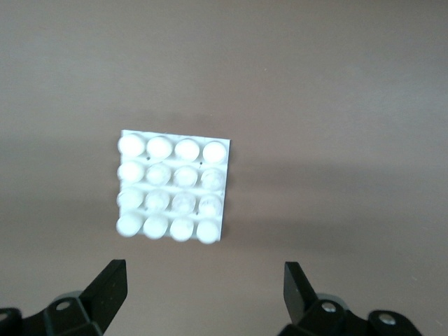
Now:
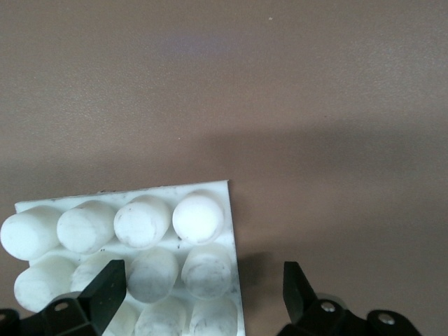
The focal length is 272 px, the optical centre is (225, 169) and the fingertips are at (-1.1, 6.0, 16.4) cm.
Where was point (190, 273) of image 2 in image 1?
[206, 176]
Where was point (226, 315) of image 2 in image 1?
[217, 201]
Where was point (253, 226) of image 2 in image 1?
[237, 165]
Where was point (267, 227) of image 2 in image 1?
[244, 166]
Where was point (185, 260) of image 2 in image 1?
[203, 173]
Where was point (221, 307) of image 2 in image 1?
[215, 198]
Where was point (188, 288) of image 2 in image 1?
[203, 184]
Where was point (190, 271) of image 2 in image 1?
[206, 175]
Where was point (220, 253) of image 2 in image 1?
[220, 171]
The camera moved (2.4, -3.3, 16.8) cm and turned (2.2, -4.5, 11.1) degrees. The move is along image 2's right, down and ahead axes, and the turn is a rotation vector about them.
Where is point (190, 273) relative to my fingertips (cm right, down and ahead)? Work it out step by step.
Match in image 1: (206, 176)
Lens distortion: small
Corrected for the turn = (206, 176) rotated by (-2.2, 4.5, -11.1) degrees = (230, 188)
Shift in y = 188 - 273 = -85 px
Pixels from centre = 188 - 169 = 19 px
Depth = (focal length · move down - pixels from centre · move ahead) / shift = (272 · (-3.3) - 19 · 16.8) / (-85) = (-897.6 - 319.2) / (-85) = -1216.8 / (-85) = 14.3 cm
Right of the camera = (x - centre x) · depth / focal length = (190 - 225) · 14.3 / 272 = -1.8 cm
Down from the camera = (y - centre y) · depth / focal length = (273 - 169) · 14.3 / 272 = 5.5 cm
Offset = (right, down, depth) - fingertips = (-1.8, 5.5, 14.3) - (-1.1, 6.0, 16.4) = (-0.7, -0.5, -2.1) cm
Between the fingers? yes
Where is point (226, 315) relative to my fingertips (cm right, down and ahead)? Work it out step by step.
Match in image 1: (217, 201)
Lens distortion: small
Corrected for the turn = (217, 201) rotated by (-2.2, 4.5, -11.1) degrees = (246, 211)
Shift in y = 211 - 315 = -104 px
Pixels from centre = 211 - 169 = 42 px
Depth = (focal length · move down - pixels from centre · move ahead) / shift = (272 · (-3.3) - 42 · 16.8) / (-104) = (-897.6 - 705.6) / (-104) = -1603.2 / (-104) = 15.4 cm
Right of the camera = (x - centre x) · depth / focal length = (226 - 225) · 15.4 / 272 = 0.1 cm
Down from the camera = (y - centre y) · depth / focal length = (315 - 169) · 15.4 / 272 = 8.3 cm
Offset = (right, down, depth) - fingertips = (0.1, 8.3, 15.4) - (-1.1, 6.0, 16.4) = (1.2, 2.3, -1.0) cm
Between the fingers? no
